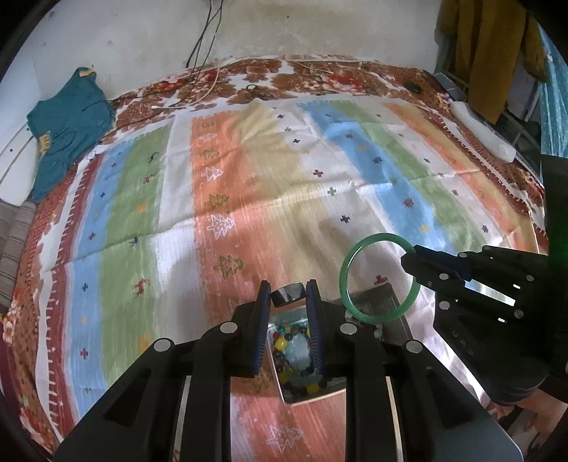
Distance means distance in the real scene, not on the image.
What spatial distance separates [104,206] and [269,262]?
1.231 ft

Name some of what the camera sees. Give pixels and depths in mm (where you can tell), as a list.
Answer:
- striped blanket (249, 199): 352 mm
- small dark ring (288, 293)
- metal tray (387, 295): 214 mm

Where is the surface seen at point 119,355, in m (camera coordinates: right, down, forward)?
(-0.227, 0.164, 0.194)

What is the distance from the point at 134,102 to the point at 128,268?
0.72 metres

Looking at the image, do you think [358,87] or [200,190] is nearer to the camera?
[200,190]

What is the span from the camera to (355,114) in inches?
22.05

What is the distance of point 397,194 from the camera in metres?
0.37

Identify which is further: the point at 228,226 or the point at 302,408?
the point at 228,226

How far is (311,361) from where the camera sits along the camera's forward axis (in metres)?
0.22

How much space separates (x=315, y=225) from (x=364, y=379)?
0.29 m

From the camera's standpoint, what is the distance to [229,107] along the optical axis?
553 mm

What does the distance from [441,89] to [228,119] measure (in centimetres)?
107.3

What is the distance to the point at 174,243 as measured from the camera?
0.962 feet

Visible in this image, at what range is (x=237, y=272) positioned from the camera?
285mm

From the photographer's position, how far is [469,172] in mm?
467

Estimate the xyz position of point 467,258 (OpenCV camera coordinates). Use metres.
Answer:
(0.137, 0.019, 0.124)

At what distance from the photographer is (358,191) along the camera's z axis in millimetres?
365
